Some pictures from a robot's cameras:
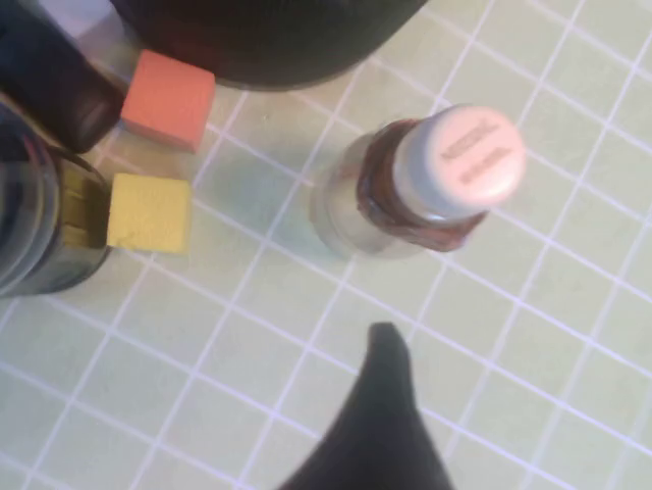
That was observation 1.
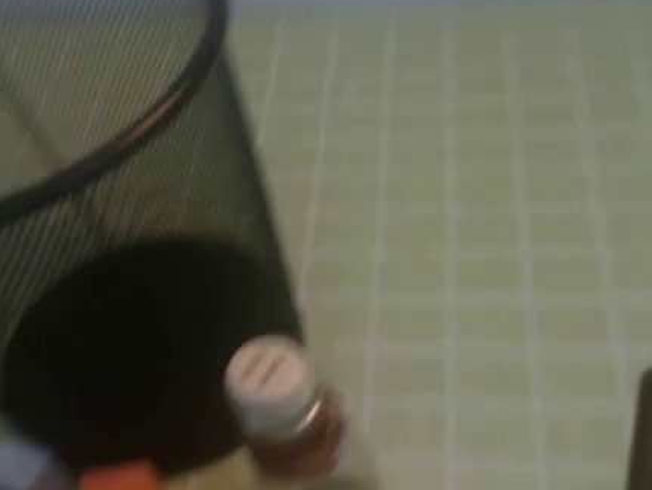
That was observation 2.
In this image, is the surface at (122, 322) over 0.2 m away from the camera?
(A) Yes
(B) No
(A) Yes
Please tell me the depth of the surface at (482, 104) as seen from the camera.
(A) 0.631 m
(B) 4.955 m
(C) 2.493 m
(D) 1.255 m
(A) 0.631 m
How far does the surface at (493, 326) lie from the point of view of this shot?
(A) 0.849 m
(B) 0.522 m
(B) 0.522 m
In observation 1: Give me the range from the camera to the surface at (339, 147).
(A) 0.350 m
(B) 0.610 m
(A) 0.350 m
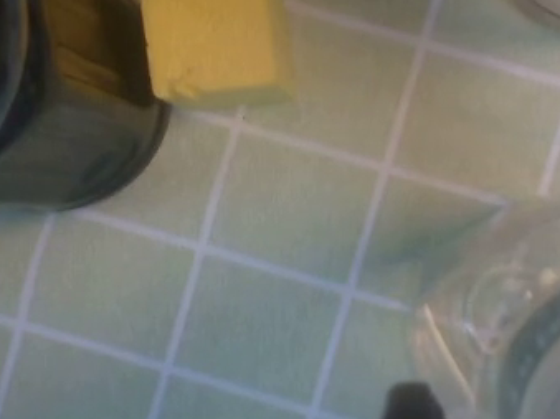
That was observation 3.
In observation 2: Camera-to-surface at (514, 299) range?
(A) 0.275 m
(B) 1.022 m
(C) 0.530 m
(C) 0.530 m
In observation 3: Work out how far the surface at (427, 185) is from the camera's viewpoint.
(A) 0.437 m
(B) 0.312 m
(B) 0.312 m
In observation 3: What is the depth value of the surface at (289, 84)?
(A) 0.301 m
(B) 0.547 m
(A) 0.301 m
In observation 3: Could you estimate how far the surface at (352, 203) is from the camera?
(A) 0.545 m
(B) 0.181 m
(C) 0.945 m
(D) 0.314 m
(D) 0.314 m
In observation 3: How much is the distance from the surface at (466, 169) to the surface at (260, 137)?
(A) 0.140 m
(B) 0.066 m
(B) 0.066 m
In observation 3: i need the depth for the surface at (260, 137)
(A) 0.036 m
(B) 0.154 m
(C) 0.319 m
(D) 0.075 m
(C) 0.319 m
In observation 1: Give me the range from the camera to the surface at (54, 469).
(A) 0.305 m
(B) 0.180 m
(A) 0.305 m
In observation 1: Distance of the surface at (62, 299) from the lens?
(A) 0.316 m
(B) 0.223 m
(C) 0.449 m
(A) 0.316 m
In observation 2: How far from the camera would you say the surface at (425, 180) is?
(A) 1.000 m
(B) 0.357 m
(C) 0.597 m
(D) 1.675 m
(C) 0.597 m
